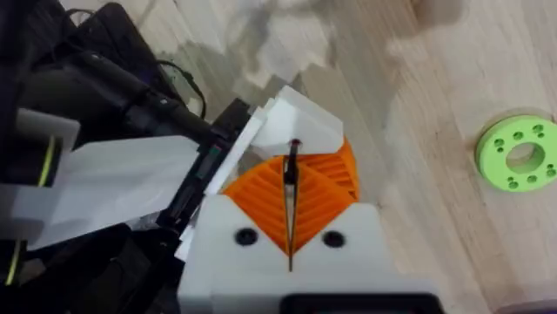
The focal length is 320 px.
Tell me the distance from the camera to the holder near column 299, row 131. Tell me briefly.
Maybe 8.1 inches.

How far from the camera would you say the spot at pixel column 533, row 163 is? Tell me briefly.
Around 14.2 inches.

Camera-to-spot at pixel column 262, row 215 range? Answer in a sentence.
It's 5.3 inches away.

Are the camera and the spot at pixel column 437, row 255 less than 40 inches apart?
yes

